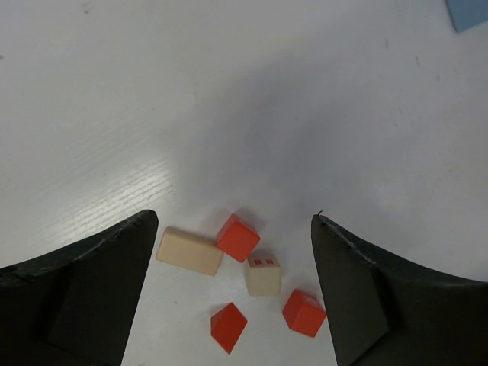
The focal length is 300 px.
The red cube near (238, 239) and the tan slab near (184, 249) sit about 5 cm from each other.
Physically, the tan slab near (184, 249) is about 6 cm in length.
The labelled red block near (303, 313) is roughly 4 cm across.
